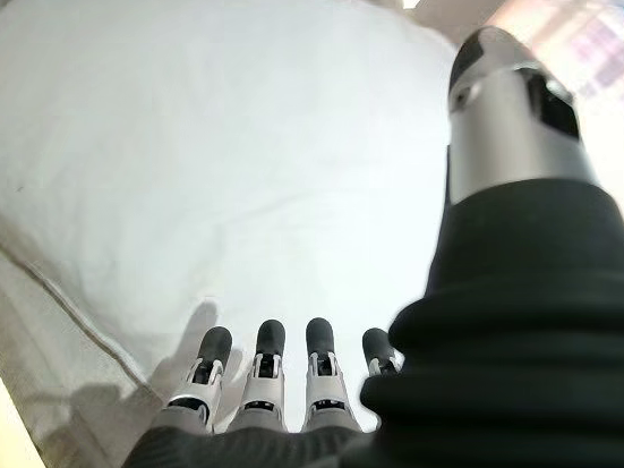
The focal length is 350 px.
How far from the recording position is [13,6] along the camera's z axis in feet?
1.18

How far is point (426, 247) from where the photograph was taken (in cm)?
39.9

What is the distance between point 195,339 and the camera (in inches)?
10.29

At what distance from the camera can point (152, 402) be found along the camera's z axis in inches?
10.67

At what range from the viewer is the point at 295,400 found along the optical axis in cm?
24.8

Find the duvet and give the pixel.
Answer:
(196, 176)
